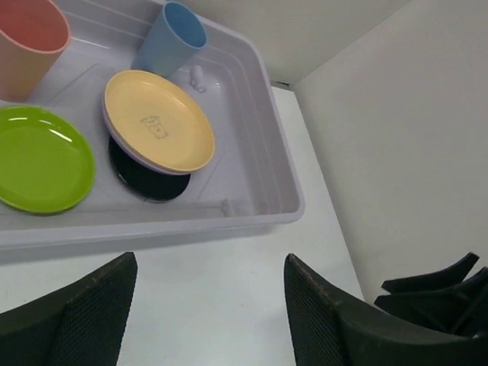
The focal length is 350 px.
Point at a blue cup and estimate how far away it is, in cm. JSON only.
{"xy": [156, 54], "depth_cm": 57.3}
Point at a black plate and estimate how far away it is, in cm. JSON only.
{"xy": [155, 186], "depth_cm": 56.1}
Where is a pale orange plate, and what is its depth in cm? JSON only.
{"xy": [163, 125], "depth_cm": 59.7}
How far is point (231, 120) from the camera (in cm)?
75.7
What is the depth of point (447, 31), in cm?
74.2
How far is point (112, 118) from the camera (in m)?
0.53
